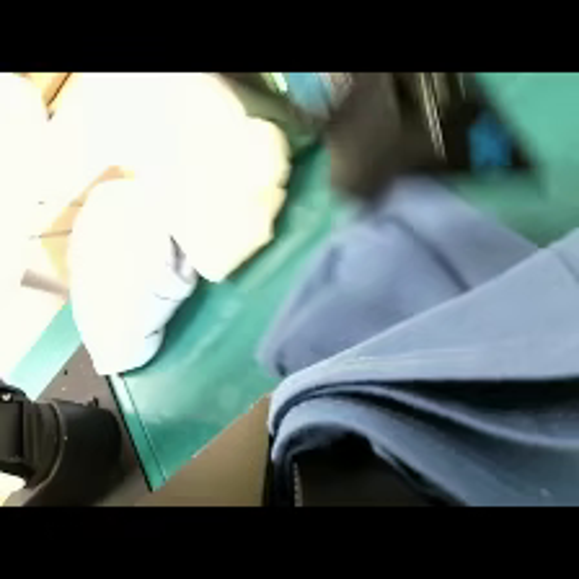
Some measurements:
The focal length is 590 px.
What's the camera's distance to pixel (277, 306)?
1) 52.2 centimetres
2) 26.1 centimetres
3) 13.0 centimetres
1)
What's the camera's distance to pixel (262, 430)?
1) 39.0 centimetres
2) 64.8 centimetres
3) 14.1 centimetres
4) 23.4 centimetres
3)
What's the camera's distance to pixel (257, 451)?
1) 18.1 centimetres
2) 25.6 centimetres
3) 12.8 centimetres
3)
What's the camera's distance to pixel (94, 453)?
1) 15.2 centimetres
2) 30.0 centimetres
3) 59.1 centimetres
3)
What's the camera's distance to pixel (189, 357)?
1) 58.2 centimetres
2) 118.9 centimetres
1)
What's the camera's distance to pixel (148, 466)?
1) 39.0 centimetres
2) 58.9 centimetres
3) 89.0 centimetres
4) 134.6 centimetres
2)
